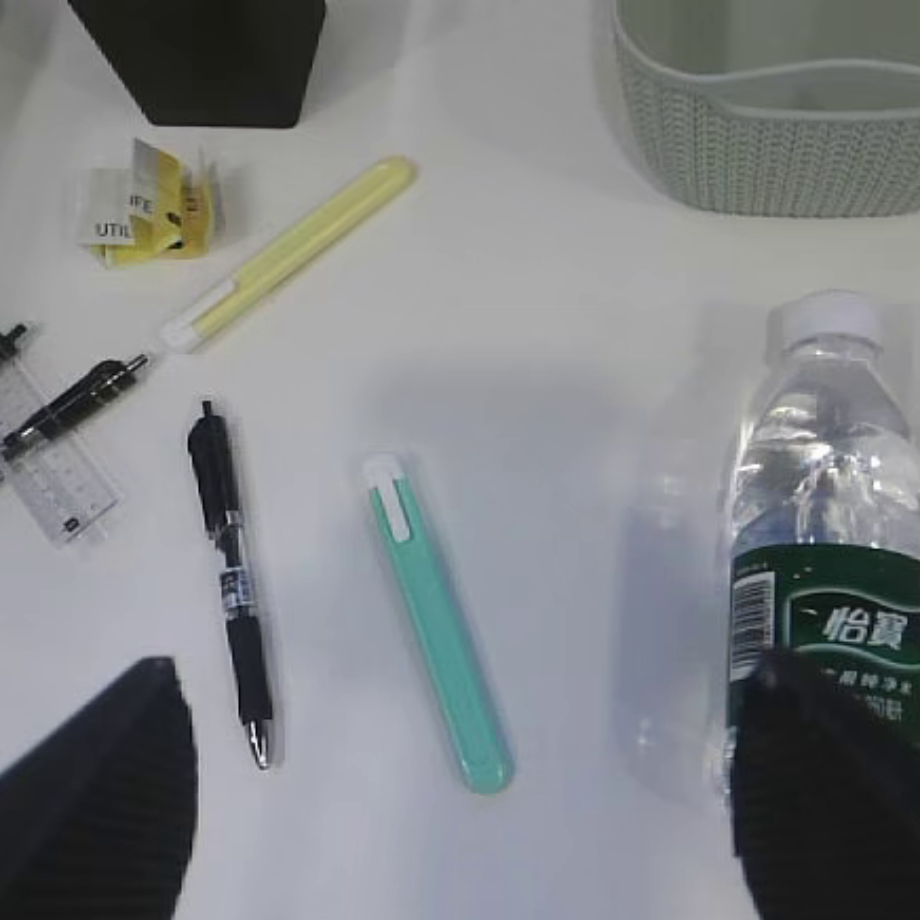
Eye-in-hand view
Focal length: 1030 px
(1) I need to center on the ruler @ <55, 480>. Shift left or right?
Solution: left
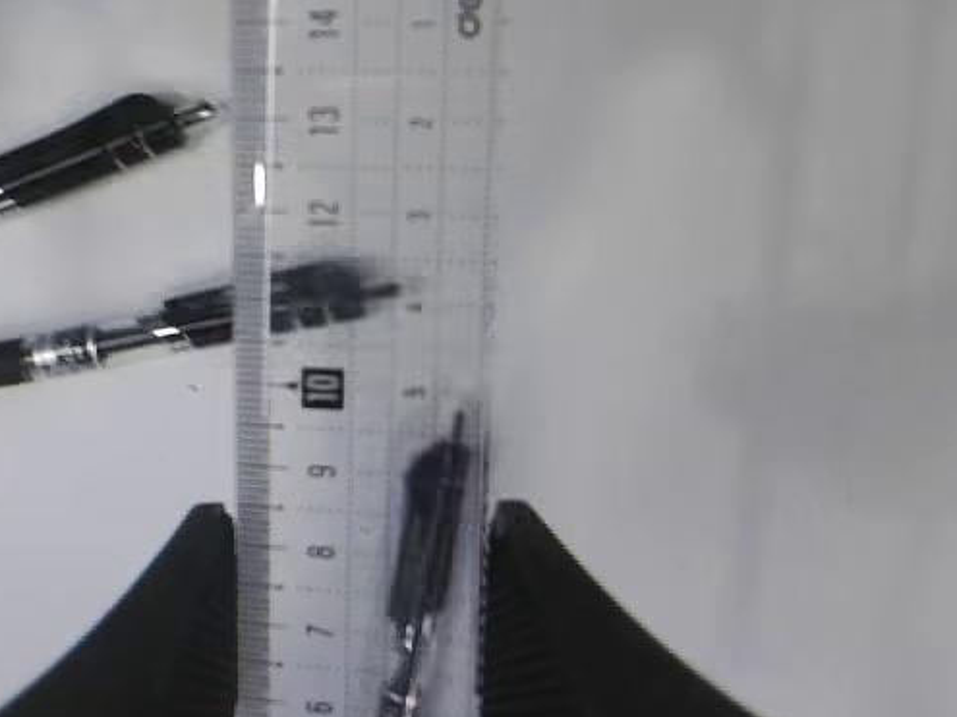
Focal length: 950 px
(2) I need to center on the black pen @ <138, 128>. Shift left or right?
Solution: left
